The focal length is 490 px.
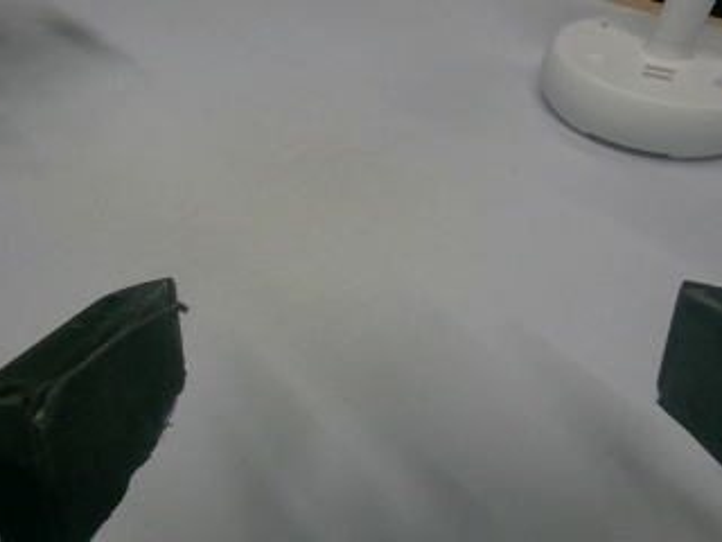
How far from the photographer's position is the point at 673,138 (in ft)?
0.728

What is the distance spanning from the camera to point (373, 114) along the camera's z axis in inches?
10.53

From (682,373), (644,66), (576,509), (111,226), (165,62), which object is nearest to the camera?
(682,373)

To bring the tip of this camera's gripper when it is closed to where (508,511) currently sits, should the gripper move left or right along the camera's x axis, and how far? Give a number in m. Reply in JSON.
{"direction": "right", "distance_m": 0.028}

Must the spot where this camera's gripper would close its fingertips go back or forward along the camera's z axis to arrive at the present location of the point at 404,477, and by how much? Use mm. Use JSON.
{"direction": "forward", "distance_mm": 21}

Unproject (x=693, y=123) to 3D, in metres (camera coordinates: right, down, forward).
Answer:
(0.150, -0.066, 0.216)

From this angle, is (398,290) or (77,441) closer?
(77,441)

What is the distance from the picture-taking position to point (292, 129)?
0.840ft

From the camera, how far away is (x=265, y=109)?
0.889 ft

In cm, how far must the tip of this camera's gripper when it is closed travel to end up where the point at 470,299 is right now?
7.0

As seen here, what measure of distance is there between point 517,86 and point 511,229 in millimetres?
130

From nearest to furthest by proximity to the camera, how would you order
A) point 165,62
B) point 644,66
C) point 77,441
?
point 77,441 < point 644,66 < point 165,62

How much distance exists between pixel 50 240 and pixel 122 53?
0.182m

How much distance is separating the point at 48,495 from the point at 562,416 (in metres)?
0.131

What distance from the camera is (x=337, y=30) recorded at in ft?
1.142

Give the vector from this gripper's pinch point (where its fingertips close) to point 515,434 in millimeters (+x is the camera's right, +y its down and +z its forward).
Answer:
(34, 41, 29)

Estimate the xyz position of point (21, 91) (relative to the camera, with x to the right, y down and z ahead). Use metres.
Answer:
(-0.198, -0.105, 0.288)

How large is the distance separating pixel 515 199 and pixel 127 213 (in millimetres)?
169

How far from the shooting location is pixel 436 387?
15.2 cm

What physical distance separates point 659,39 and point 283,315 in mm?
231

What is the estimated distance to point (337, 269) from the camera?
187mm

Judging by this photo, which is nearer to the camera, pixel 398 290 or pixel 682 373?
pixel 682 373

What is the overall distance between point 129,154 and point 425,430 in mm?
195

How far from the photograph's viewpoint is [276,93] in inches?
11.19

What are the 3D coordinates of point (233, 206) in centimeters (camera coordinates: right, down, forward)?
(-5.5, -2.8, 21.4)

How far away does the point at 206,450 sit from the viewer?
0.139 m

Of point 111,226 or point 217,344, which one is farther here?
point 111,226
